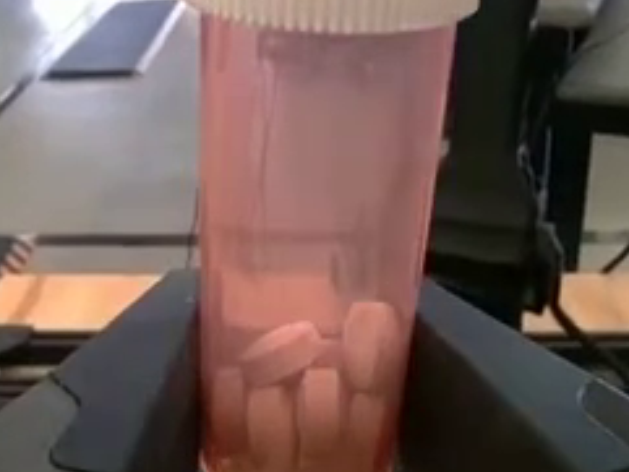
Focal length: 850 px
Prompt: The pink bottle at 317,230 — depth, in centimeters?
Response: 8 centimeters.

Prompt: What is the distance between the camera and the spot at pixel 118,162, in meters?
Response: 2.99 meters.

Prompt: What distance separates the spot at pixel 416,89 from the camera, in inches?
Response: 3 inches.

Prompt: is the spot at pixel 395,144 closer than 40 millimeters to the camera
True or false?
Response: False.

